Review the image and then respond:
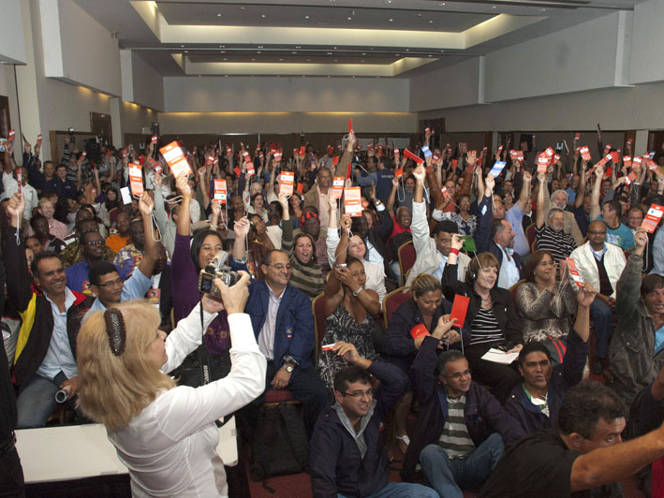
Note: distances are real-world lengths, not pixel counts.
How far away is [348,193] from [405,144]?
18.6m

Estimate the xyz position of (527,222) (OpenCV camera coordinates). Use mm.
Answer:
(2325, -317, 6196)

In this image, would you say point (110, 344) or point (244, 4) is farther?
point (244, 4)

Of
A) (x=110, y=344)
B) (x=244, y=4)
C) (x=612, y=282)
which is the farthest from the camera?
(x=244, y=4)

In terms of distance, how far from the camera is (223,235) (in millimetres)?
4746

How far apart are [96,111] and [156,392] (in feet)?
39.0

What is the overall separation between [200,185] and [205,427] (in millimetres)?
5245

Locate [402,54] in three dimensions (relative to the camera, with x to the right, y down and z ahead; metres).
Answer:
(2.02, -5.58, 15.10)

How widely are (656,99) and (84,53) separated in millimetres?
11126

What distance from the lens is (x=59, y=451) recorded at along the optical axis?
2.27 meters

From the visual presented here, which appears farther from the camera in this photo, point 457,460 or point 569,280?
point 569,280

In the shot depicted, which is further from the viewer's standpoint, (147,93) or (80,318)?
(147,93)

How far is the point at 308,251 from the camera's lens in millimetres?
4238

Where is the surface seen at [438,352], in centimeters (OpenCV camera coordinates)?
(69, 67, 339)

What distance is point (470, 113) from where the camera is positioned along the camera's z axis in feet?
57.7

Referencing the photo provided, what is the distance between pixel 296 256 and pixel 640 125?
9.70 meters

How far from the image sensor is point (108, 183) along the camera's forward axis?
30.2 feet

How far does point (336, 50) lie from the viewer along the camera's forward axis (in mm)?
14643

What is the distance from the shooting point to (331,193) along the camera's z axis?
174 inches

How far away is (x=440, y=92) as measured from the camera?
18.5 meters

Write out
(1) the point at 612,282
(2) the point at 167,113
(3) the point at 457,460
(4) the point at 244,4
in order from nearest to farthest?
(3) the point at 457,460, (1) the point at 612,282, (4) the point at 244,4, (2) the point at 167,113

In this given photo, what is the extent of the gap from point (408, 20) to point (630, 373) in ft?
37.6

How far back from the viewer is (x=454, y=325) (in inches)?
124
